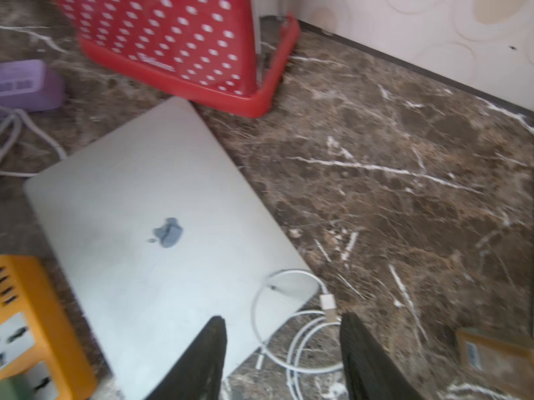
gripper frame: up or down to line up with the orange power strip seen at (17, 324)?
down
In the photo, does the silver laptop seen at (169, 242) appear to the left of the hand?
yes
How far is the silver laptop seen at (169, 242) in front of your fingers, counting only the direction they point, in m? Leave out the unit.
0.144
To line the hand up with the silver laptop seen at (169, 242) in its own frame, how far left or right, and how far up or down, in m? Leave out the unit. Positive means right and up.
[-0.131, -0.068]
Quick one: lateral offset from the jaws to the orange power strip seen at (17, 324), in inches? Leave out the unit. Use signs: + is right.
-9.9
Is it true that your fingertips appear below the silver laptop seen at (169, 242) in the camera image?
yes
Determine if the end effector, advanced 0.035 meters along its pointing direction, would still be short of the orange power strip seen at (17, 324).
yes
